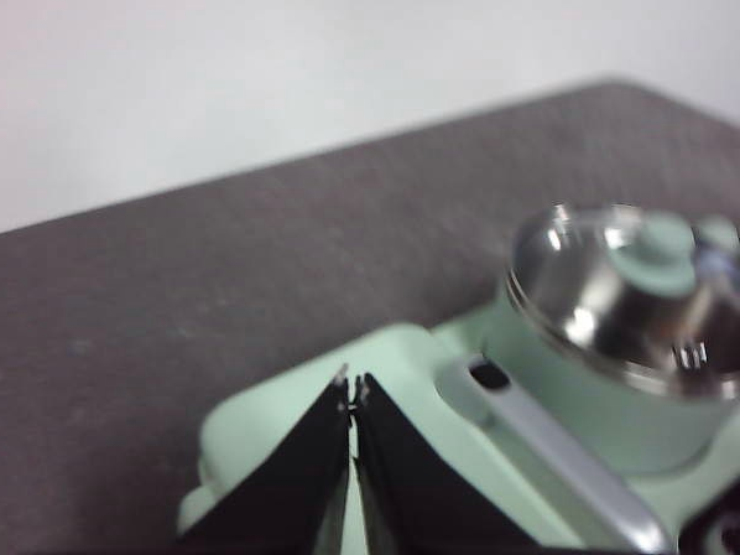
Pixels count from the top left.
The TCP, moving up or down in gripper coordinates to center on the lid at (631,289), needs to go 6.2 cm down.
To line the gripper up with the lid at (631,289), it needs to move 16.2 cm to the right.
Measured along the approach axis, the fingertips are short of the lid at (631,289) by 19.9 cm.
